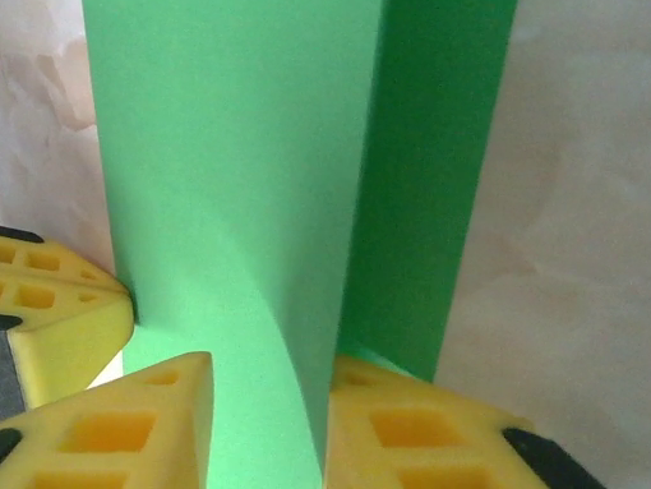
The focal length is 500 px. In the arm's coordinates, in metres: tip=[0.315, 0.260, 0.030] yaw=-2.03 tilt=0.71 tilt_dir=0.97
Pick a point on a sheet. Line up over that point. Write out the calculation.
Sheet: at (235, 106)
Spot straight below the gripper: (311, 337)
Offset right in the image ≈ -0.020 m
Offset up in the image ≈ 0.046 m
Image right, in the arm's axes = (cos(yaw), sin(yaw)) = (cos(-2.03), sin(-2.03)) = (-0.443, -0.896)
Image up, in the arm's axes = (-sin(yaw), cos(yaw)) = (0.896, -0.443)
Move = offset right × image right + offset up × image up = -0.020 × (-0.443, -0.896) + 0.046 × (0.896, -0.443) = (0.050, -0.002) m
Target = tip + move = (0.315, 0.260) + (0.050, -0.002) = (0.365, 0.258) m
Length of the move = √(0.050² + (-0.002)²) = 0.050 m
Lined up before the move (within 0.02 m)? 0.050 ≥ 0.02, so no
